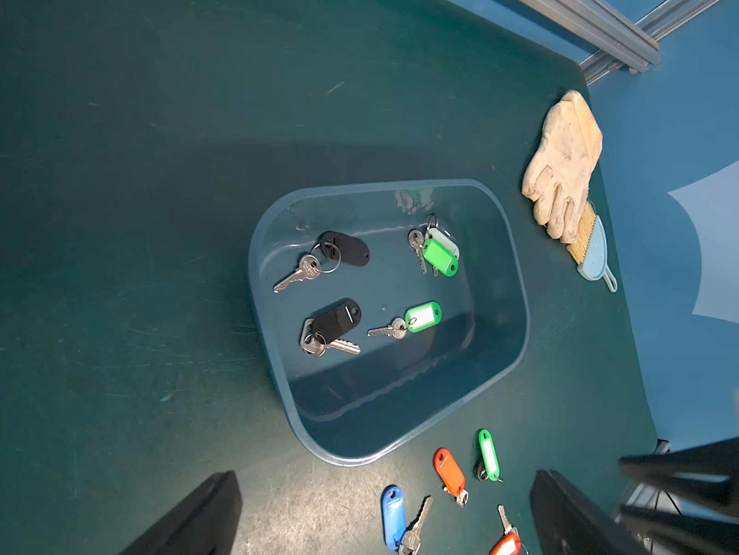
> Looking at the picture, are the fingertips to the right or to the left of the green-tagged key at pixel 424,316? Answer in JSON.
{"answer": "left"}
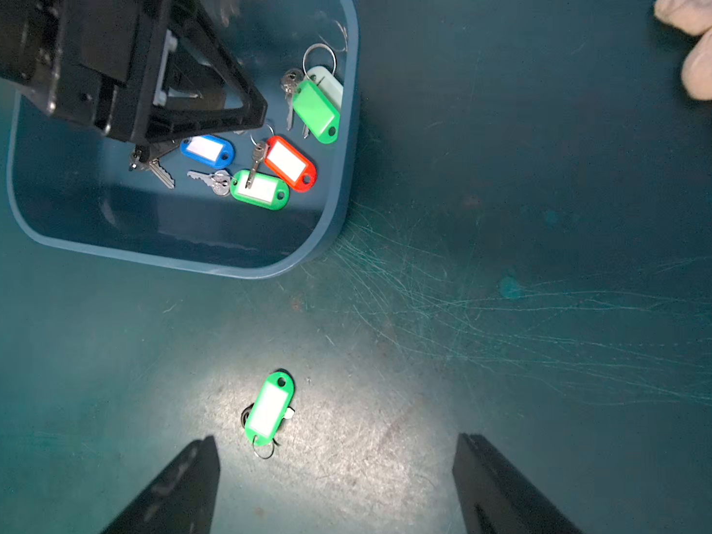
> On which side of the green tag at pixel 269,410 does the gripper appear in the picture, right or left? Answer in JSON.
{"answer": "right"}
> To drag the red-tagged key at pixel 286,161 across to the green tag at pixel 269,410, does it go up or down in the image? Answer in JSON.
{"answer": "down"}
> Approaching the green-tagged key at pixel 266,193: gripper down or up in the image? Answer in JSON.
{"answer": "up"}
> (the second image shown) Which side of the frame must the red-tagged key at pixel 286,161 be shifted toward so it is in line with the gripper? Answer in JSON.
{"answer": "right"}
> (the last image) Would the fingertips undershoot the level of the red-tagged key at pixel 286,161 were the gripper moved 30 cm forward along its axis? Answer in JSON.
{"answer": false}
